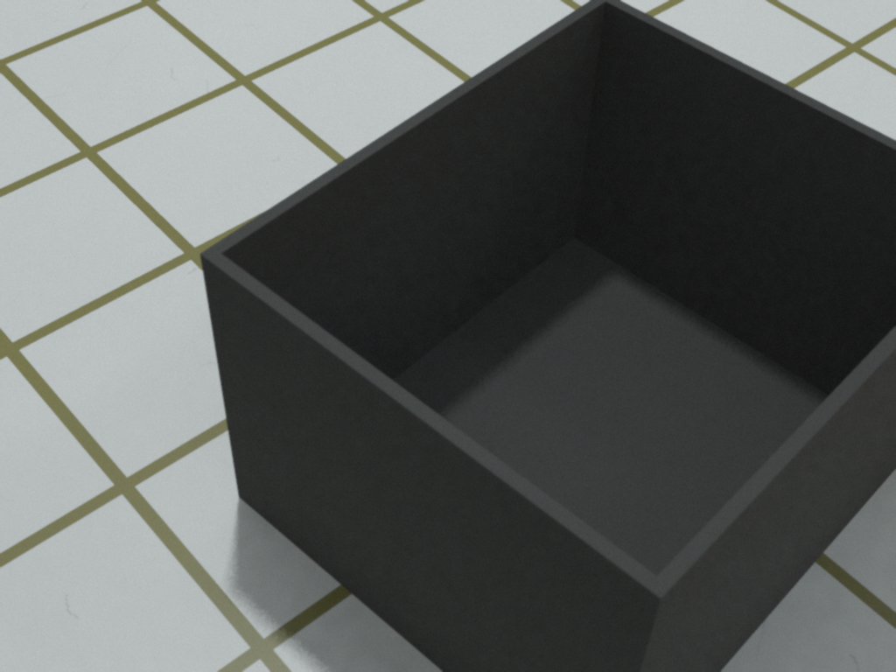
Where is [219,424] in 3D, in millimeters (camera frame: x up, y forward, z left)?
(-21, 317, 55)

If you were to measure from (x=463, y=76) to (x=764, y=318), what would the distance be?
0.137 m

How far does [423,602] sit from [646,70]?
0.134 meters

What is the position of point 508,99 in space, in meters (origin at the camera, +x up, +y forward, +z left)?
(0.053, 0.295, -0.014)

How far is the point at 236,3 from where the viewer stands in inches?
17.17

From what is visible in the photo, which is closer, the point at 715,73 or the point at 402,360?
the point at 715,73

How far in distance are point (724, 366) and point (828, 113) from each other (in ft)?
0.249

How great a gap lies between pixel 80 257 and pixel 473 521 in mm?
172

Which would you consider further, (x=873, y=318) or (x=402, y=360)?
(x=402, y=360)

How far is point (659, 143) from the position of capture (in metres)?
0.318

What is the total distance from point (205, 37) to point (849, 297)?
0.226 m

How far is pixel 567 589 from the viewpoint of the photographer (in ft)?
0.712

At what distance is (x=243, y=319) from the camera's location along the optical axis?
0.248 metres

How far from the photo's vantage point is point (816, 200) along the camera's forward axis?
29.3cm

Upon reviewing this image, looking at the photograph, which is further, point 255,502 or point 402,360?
point 402,360

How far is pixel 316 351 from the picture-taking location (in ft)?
0.767

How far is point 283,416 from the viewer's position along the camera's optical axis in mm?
260

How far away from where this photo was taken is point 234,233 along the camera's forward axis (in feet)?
0.818

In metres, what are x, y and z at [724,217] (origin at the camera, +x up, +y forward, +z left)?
(0.028, 0.316, -0.067)

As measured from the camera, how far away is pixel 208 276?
24.8 centimetres
